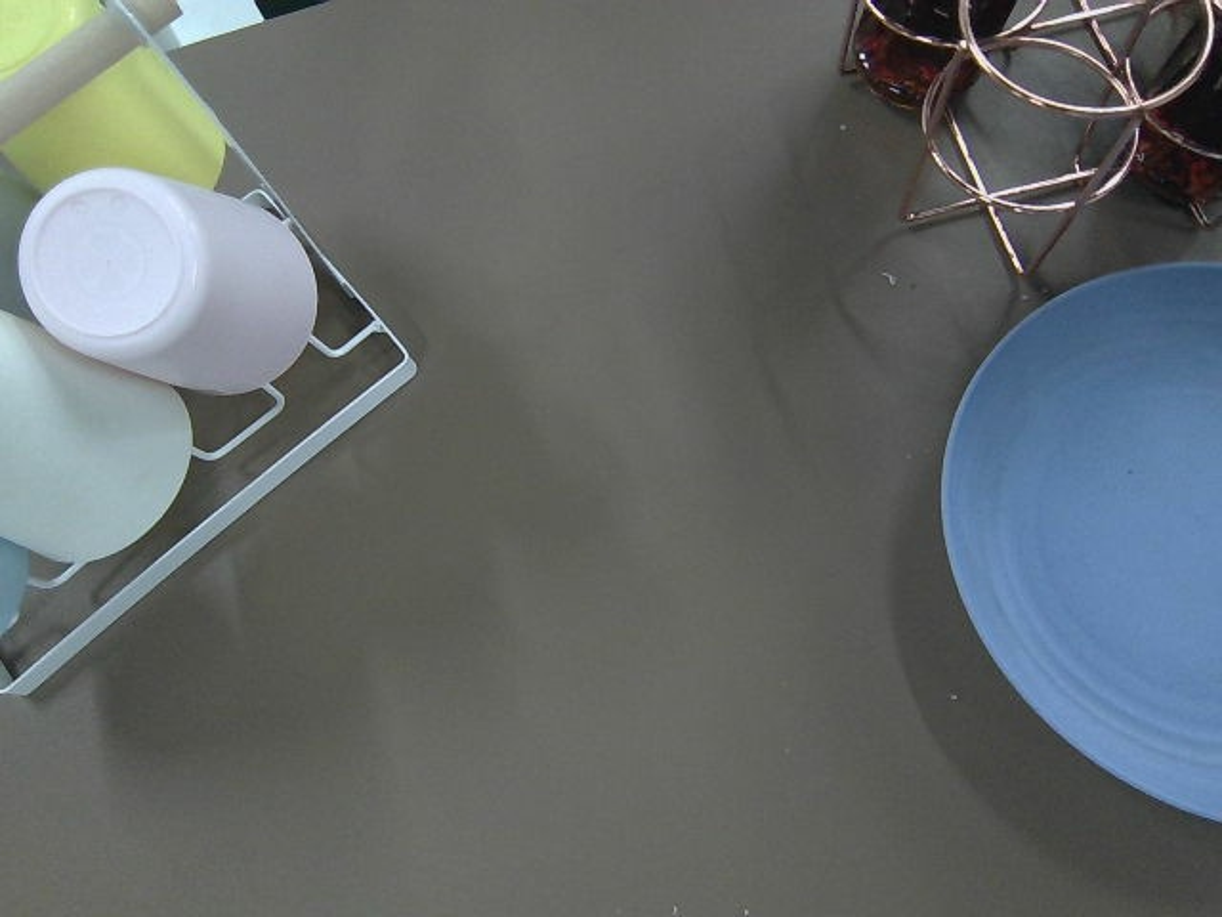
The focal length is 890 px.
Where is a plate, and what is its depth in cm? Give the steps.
Position in the image: (1110, 554)
Opposite edges: (1081, 285), (1081, 751)
Apparent size = 751 - 285 = 466 px
True size ≈ 19.0 cm
Depth = focal length · true size / apparent size = 890 · 19.0 / 466 = 36.3 cm
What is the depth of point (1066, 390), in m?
0.39
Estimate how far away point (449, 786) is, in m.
0.36
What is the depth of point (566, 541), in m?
0.39
